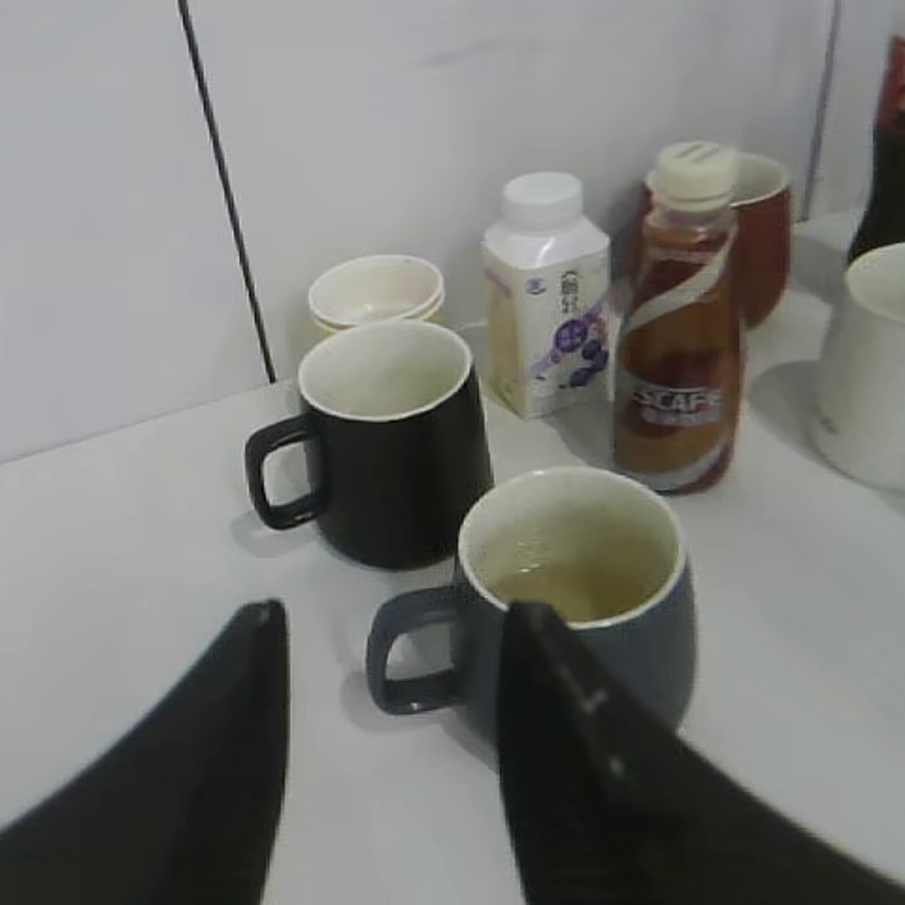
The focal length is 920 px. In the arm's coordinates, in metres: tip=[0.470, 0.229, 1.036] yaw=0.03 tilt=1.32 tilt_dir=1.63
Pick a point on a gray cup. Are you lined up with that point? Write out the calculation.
Gray cup: at (587, 538)
Where the gripper would land if lowered vertically: below the picture
Gap right in the picture ≈ 0.062 m
Gap up in the picture ≈ 0.191 m
Picture right, in the arm's axes = (cos(yaw), sin(yaw)) = (cos(0.03), sin(0.03)) = (1.000, 0.030)
Picture up, in the arm's axes = (-sin(yaw), cos(yaw)) = (-0.030, 1.000)
Move = gap right · picture right + gap up · picture up = 0.062 · (1.000, 0.030) + 0.191 · (-0.030, 1.000) = (0.056, 0.193) m
Goal = tip + move = (0.470, 0.229) + (0.056, 0.193) = (0.526, 0.422) m
Distance to move = √(0.056² + 0.193²) = 0.201 m
Lined up (within 0.02 m)? 0.201 ≥ 0.02, so no
